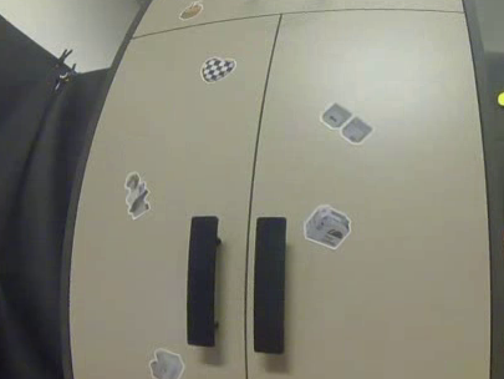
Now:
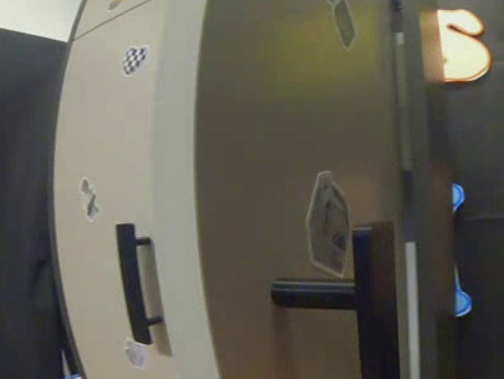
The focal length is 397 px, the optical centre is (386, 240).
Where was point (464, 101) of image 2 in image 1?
hidden
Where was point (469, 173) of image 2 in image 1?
hidden
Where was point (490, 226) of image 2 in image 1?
hidden
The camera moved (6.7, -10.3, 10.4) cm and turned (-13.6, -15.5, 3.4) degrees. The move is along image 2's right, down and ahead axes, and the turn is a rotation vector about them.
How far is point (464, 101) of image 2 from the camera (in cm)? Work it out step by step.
Same point in image 1: hidden, so can't triangulate
Depth by eye: about 77.9 cm
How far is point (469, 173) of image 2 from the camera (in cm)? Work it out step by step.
Same point in image 1: hidden, so can't triangulate
Depth by eye: about 78.6 cm
